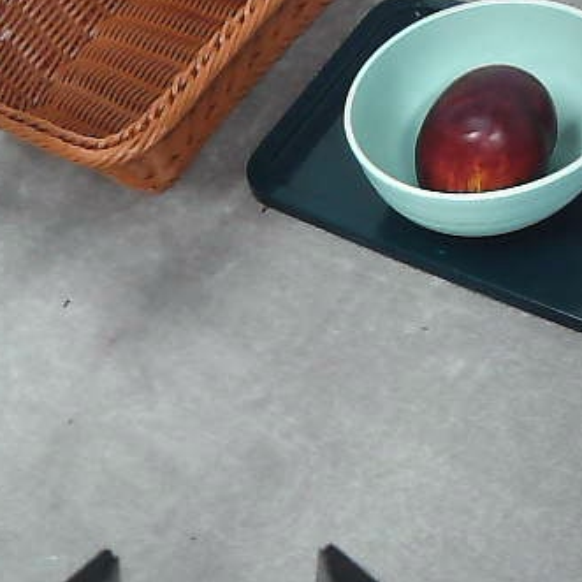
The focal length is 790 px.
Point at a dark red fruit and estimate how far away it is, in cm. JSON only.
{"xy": [487, 136], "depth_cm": 34.0}
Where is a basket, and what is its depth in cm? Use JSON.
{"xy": [108, 65], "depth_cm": 52.5}
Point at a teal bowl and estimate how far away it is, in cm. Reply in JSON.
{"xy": [549, 39], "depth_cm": 36.9}
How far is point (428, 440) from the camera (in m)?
0.34
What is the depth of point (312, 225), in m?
0.42
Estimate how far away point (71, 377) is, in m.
0.42
